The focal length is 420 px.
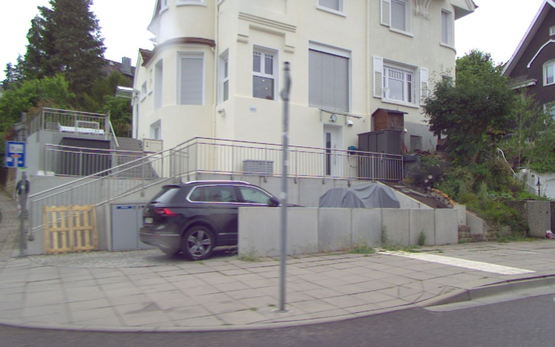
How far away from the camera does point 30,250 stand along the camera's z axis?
10.9 meters

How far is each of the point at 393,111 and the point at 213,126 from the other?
7.25 metres

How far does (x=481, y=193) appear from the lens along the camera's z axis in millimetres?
14269

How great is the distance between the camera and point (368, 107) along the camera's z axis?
1775 centimetres

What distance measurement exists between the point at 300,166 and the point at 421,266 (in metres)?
8.80

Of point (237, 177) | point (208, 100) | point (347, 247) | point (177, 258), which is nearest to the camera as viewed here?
point (177, 258)

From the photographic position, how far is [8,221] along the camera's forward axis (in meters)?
16.6

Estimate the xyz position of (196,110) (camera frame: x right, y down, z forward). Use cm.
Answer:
(-302, -226, 1588)

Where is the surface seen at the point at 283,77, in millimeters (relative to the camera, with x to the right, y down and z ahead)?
(82, -1148, 5303)

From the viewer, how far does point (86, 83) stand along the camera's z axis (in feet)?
110

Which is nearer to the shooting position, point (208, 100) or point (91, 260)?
point (91, 260)

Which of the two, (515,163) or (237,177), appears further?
(515,163)

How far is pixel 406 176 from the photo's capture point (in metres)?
15.3

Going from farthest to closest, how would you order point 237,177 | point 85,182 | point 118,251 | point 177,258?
point 85,182 > point 237,177 > point 118,251 > point 177,258

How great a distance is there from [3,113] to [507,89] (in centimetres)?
2717

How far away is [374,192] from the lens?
40.1 feet

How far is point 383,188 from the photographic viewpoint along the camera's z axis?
12323 millimetres

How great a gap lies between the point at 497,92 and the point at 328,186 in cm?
778

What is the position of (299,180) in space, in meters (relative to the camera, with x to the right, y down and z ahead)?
(0.69, 0.22, 13.40)

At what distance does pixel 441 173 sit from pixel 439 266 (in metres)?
8.58

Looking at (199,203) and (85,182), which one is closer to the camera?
(199,203)

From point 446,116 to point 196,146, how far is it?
9545 mm

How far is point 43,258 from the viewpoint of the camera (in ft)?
30.5
